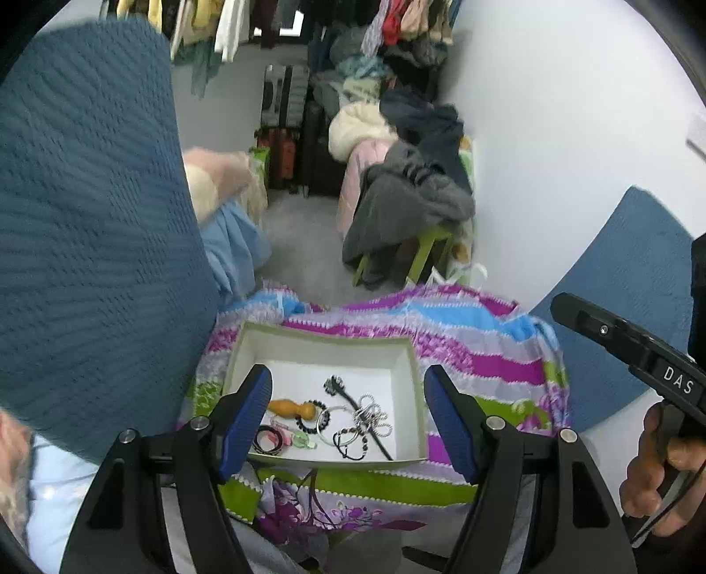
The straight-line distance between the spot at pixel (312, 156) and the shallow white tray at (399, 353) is 140.4 cm.
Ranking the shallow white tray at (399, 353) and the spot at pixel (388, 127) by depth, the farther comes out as the spot at pixel (388, 127).
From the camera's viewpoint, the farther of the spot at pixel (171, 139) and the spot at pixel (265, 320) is the spot at pixel (265, 320).
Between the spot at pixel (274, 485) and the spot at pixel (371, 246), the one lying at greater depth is the spot at pixel (371, 246).
